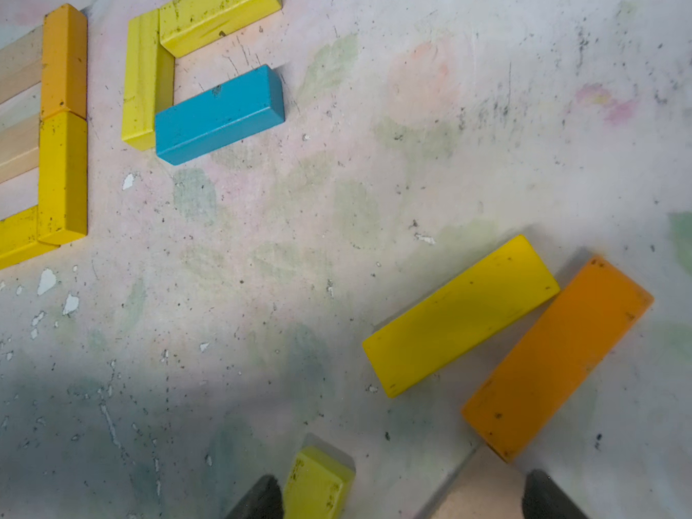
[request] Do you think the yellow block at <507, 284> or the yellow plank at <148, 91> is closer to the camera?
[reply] Closer: the yellow block
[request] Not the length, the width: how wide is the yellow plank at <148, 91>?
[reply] 3.3 centimetres
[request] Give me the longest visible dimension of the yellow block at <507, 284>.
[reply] I make the yellow block at <507, 284> about 9.1 centimetres.
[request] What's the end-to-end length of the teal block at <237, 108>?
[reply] 9.4 centimetres or so.
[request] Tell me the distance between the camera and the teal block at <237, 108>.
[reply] It's roughly 21.5 centimetres from the lens.
